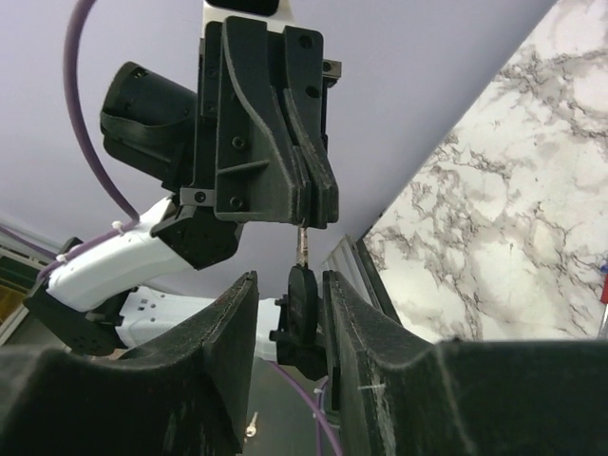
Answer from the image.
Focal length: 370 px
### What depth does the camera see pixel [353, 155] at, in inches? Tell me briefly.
The distance between the lens and pixel [353, 155] is 26.3 in.

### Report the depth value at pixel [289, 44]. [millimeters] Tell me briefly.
Seen from the camera, pixel [289, 44] lies at a depth of 184 mm.

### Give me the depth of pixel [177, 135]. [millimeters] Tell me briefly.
Pixel [177, 135] is at a depth of 259 mm.

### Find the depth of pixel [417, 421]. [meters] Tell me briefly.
Measured from the camera, pixel [417, 421] is 0.041 m away.

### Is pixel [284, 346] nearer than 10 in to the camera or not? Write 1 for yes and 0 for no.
0

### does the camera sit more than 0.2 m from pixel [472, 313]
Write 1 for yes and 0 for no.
1

